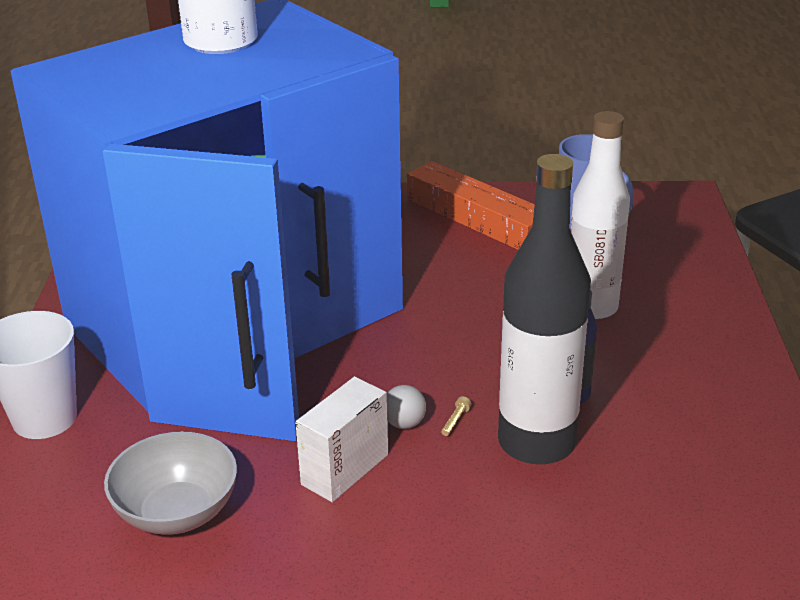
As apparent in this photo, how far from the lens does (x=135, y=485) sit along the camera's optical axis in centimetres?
108.0

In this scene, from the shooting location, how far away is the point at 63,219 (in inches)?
46.59

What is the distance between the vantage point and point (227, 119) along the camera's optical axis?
133.1 cm

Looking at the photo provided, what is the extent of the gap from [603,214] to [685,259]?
0.721 ft

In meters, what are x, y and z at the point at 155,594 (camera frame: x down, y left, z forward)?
(0.248, 0.206, 0.991)

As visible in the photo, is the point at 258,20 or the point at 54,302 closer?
the point at 258,20

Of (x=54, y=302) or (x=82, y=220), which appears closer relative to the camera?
(x=82, y=220)

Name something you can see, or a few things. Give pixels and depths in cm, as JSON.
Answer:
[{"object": "box", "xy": [342, 438], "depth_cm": 105.3}, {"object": "cup", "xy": [42, 382], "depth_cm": 111.2}]

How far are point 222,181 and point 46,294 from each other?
0.466 metres

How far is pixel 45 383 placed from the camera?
1115 mm

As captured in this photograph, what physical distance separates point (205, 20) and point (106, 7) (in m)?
3.375

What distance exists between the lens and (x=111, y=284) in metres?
1.136

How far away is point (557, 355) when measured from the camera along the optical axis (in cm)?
104.4

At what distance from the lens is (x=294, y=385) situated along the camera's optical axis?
3.662ft

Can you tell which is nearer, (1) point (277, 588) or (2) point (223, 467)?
(1) point (277, 588)

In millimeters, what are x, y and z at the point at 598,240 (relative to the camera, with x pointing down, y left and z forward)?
(-63, -211, 1254)

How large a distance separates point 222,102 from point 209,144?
257 mm

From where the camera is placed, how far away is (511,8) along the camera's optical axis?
166.70 inches
